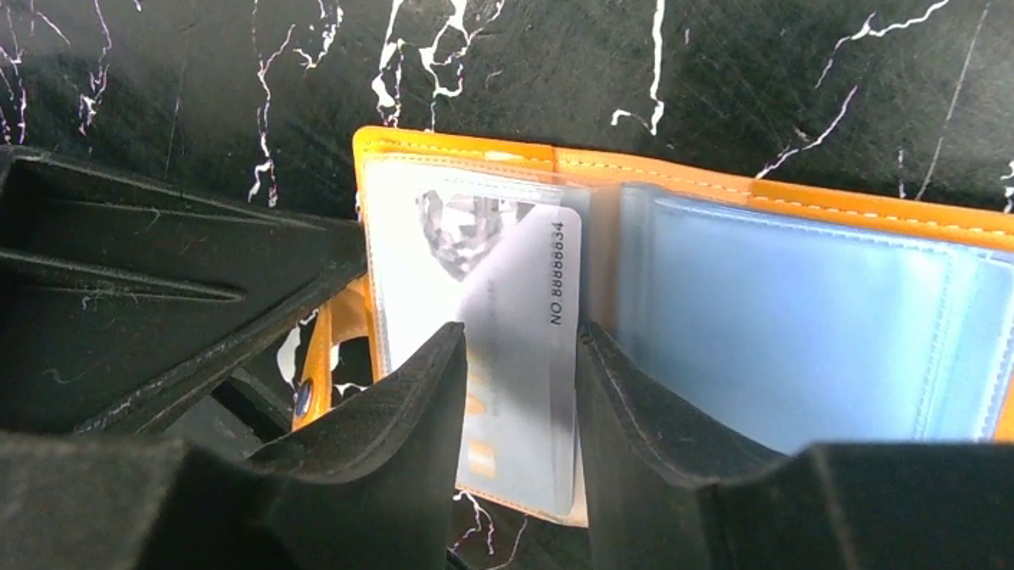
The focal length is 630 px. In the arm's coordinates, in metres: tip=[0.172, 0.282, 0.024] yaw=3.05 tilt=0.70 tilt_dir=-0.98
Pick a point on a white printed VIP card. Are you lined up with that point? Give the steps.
White printed VIP card: at (473, 233)
Spot straight below the gripper: (520, 332)
Error right in the image: about -0.011 m
Error up in the image: about 0.024 m
Image right, in the arm's axes = (cos(yaw), sin(yaw)) = (cos(3.05), sin(3.05)) = (-0.996, 0.091)
Image up, in the arm's axes = (-sin(yaw), cos(yaw)) = (-0.091, -0.996)
Move = error right * image right + error up * image up = -0.011 * (-0.996, 0.091) + 0.024 * (-0.091, -0.996) = (0.009, -0.025) m
New position = tip + move = (0.172, 0.282) + (0.009, -0.025) = (0.181, 0.257) m
Distance to move = sqrt(0.009^2 + (-0.025)^2) = 0.027 m
Lined up (within 0.02 m)? 0.027 >= 0.02, so no
